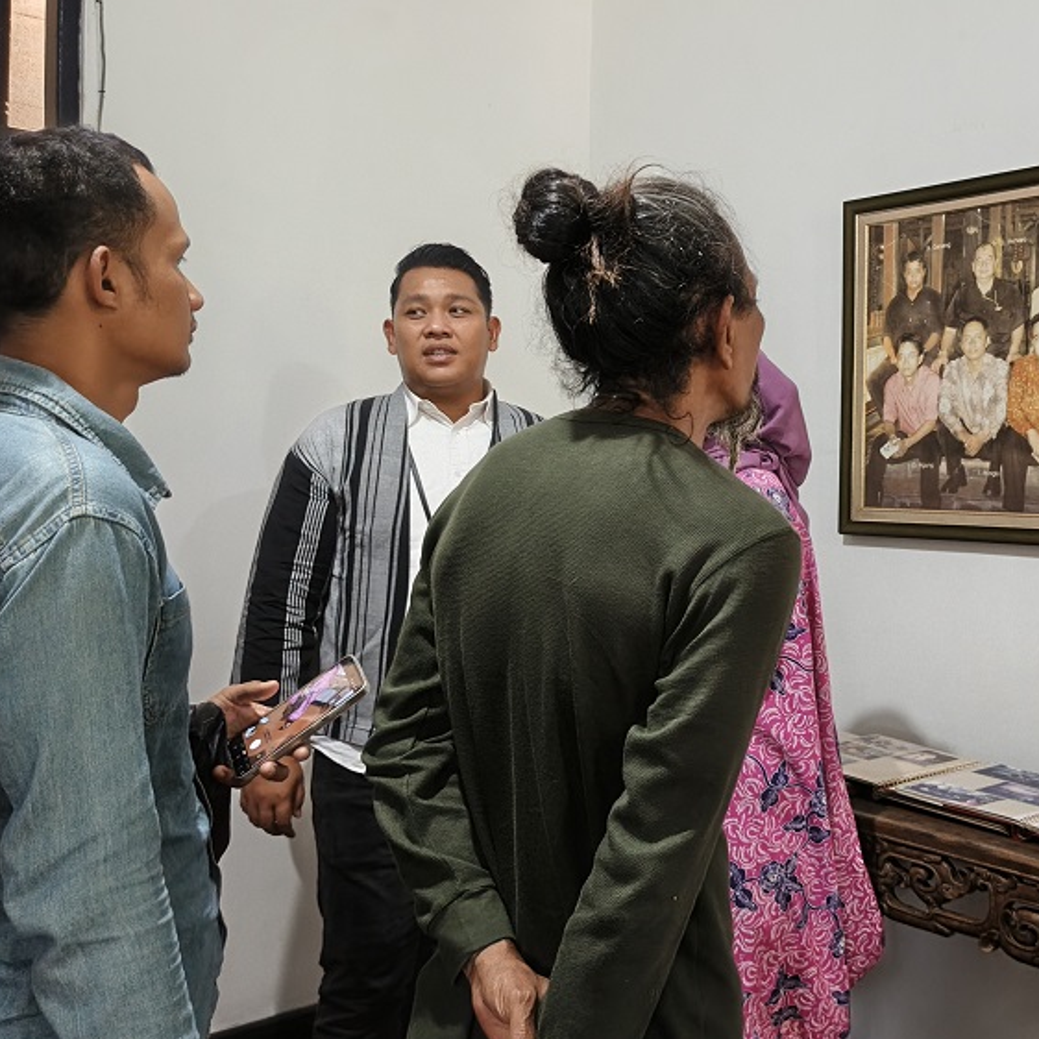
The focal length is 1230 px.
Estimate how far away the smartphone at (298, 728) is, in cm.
137.4
